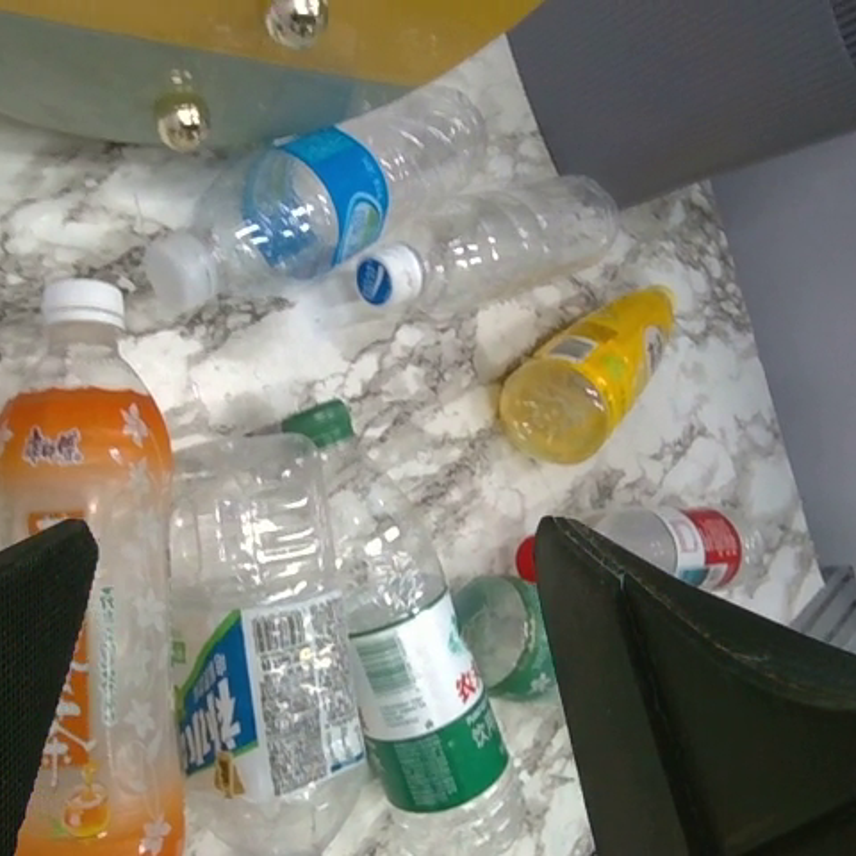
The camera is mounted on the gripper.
Prompt: Suppose the robot wants the yellow bottle at pixel column 571, row 391 dead centre in its view. Should it rotate the camera left or right?
Response: right

Prompt: To move the yellow bottle at pixel column 571, row 391 farther from the frame's centre, would a right or left pan of the camera help?
Response: left

